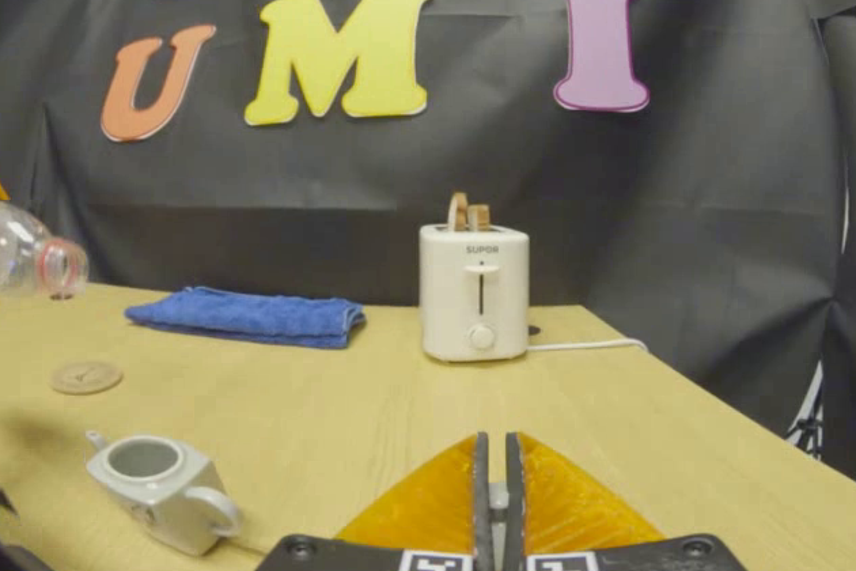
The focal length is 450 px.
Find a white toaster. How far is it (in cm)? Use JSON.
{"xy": [474, 291], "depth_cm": 52.0}
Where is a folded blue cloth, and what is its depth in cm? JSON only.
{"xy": [247, 314], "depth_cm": 57.1}
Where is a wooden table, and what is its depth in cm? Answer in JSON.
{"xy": [336, 423], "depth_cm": 35.1}
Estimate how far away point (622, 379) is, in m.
0.476
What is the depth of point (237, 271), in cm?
76.1
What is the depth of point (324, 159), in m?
0.725
